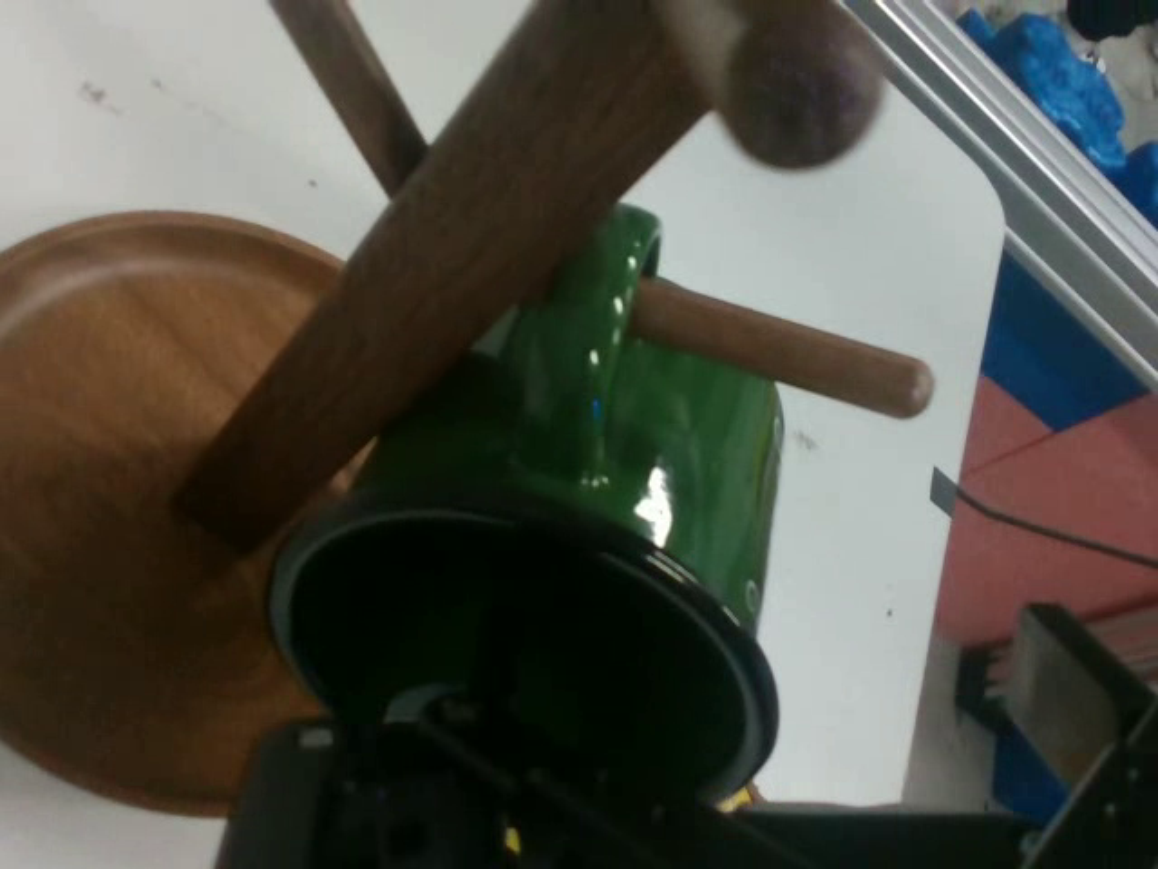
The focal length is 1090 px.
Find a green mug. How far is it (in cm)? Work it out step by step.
Pixel: (545, 547)
Edges: (426, 395), (769, 752)
Span in the image = √((769 − 426)² + (752 − 395)²) = 495 px
Physical span ≈ 8.3 cm
Distance from the camera = focal length × physical span ÷ span in the image = 1090 × 8.3 ÷ 495 = 18.3 cm
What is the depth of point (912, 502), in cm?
42.7
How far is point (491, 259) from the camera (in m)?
0.159
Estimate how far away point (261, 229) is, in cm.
29.5
